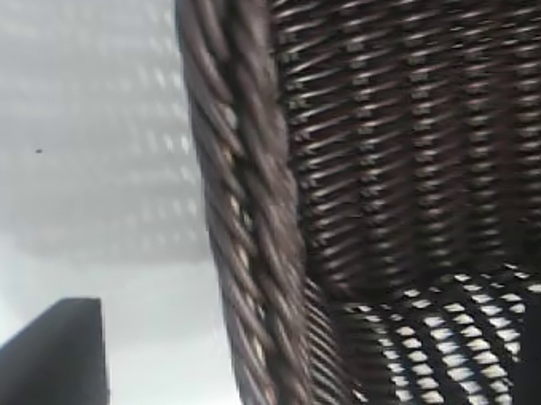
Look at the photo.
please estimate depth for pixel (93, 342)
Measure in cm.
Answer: 11.2
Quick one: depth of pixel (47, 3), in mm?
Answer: 233
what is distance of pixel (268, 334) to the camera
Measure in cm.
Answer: 15.5
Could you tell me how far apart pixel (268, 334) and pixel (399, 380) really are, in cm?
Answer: 9.6
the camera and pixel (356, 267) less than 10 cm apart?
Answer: no
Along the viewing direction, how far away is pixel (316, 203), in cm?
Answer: 25.6
